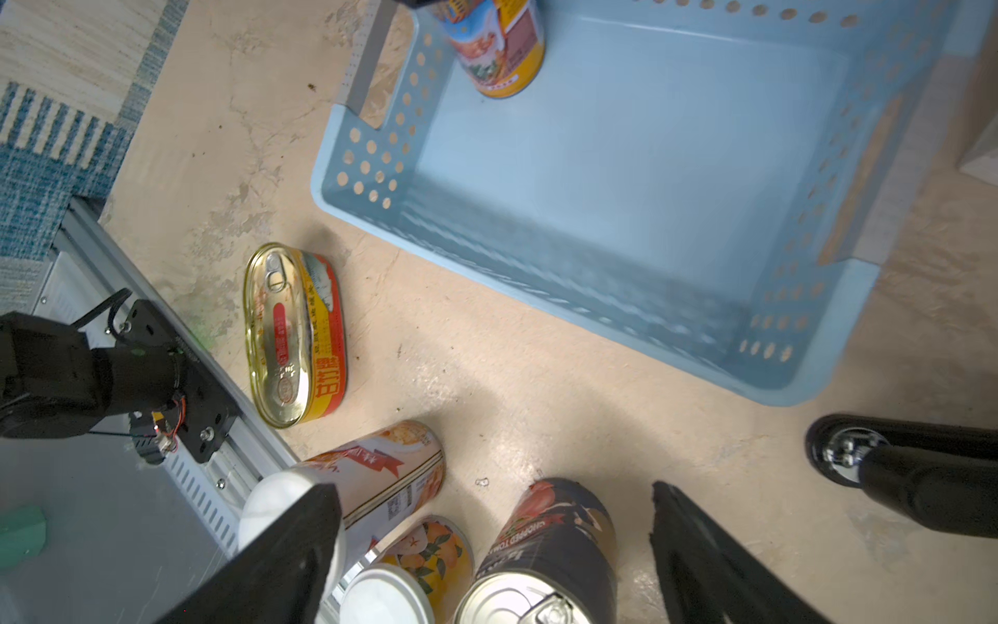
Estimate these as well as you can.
how far the basket at [681, 196] from the dark can at [546, 577]
Answer in metres. No need to be exact. Just the number.
0.23
Is the yellow can at [296, 343]'s width bigger than 0.05 metres? (Y/N)
Y
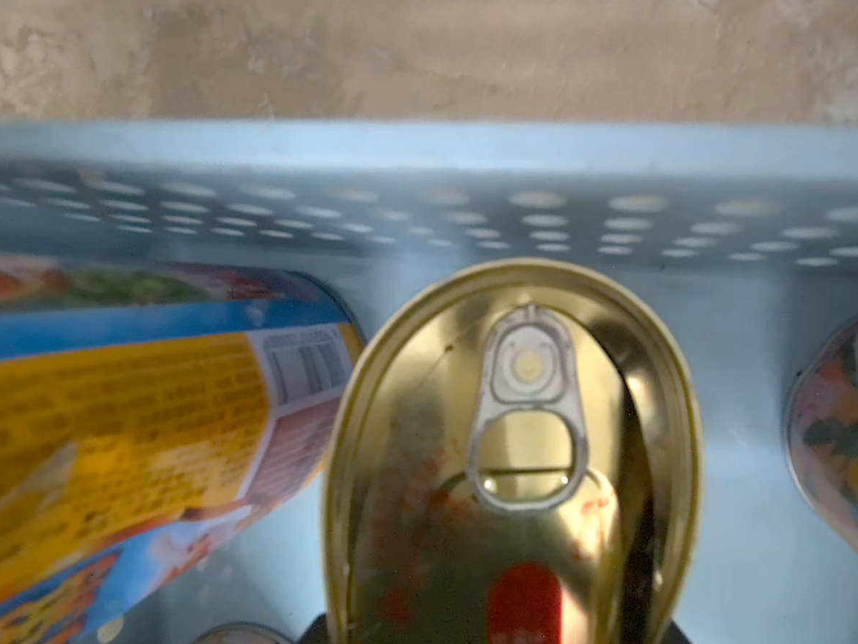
how far the yellow can at [514, 452] from the steel pull-tab can at [528, 380]
Answer in metres. No need to be exact. Just the number.
0.01
Is the steel pull-tab can at [528, 380]'s width bigger than 0.043 metres? (Y/N)
N
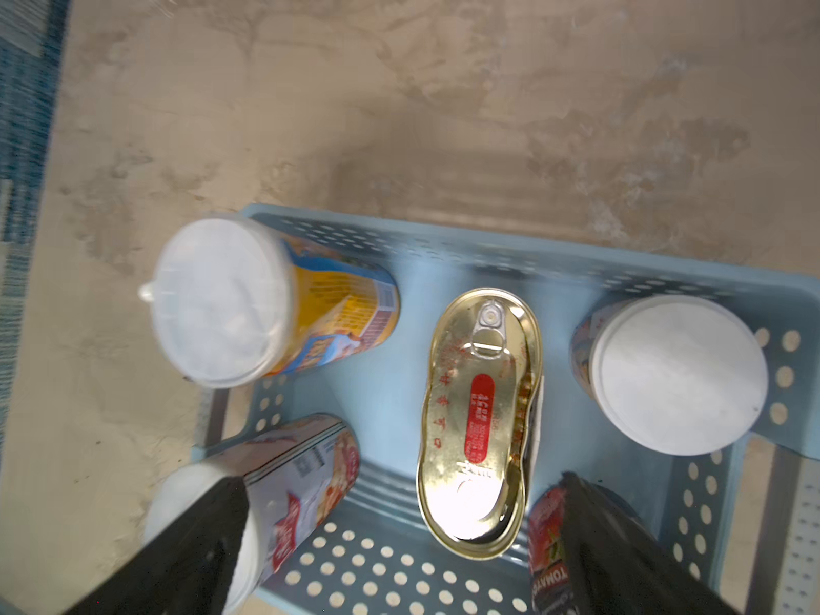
how far the basket at [371, 565] from the steel pull-tab can at [484, 360]
Answer in metres. No need to be exact. Just the number.
0.15
